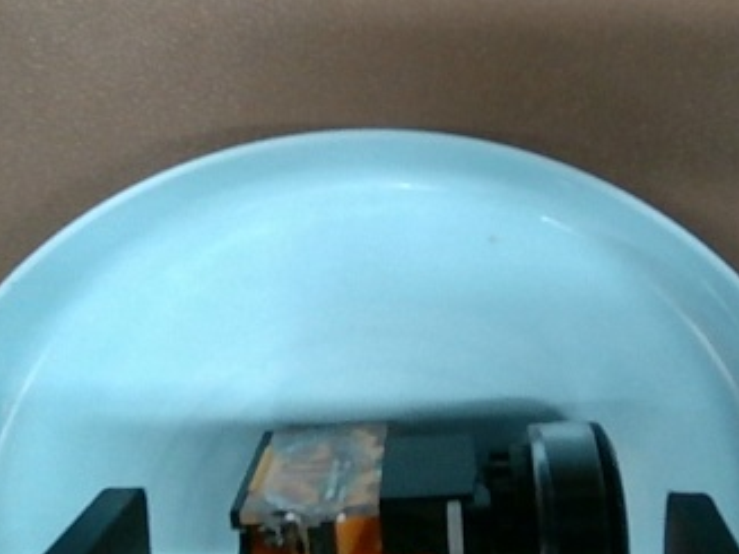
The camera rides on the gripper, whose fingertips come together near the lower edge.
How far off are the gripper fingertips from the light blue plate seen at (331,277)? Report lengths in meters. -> 0.051 m
